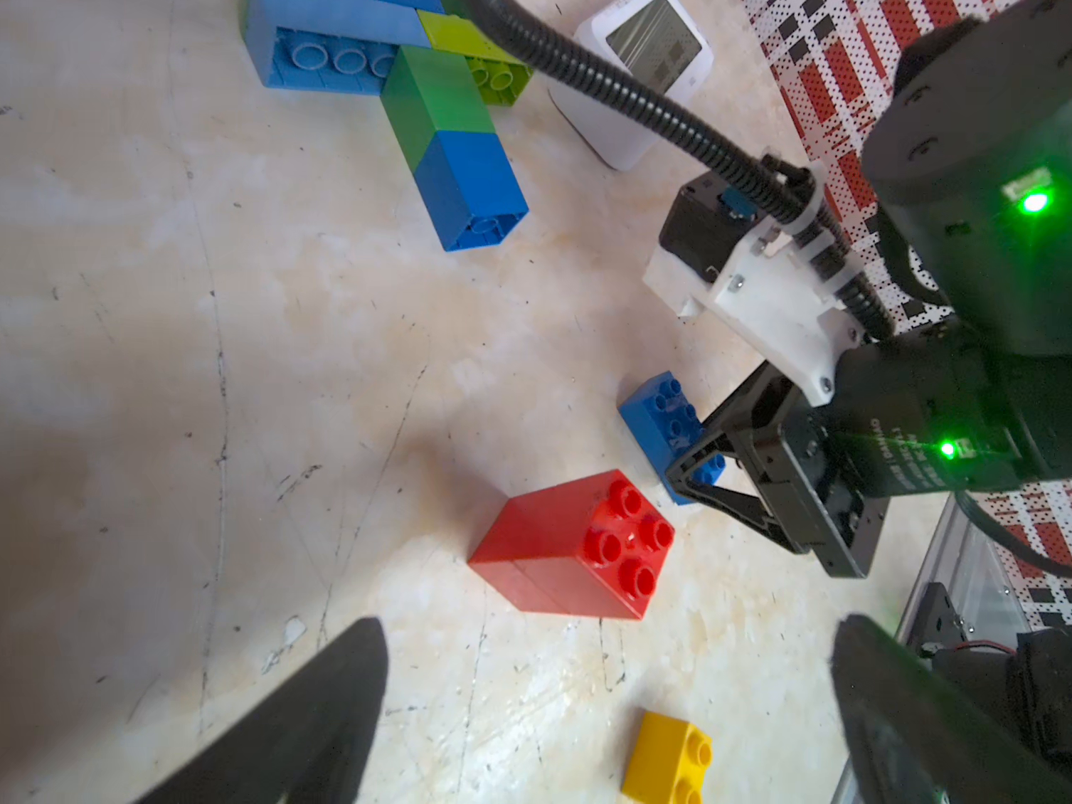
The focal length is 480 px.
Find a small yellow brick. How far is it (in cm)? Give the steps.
Location: (670, 760)
Edges: (632, 754), (705, 774)
Span in pixels = sqrt((705 - 632)**2 + (774 - 754)**2) = 76 px
Real span ~ 3.2 cm
Distance = focal length * real span / span in pixels = 480 * 3.2 / 76 = 20.2 cm
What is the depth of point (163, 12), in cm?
18.0
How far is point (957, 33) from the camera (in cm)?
13.4
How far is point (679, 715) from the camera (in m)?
0.237
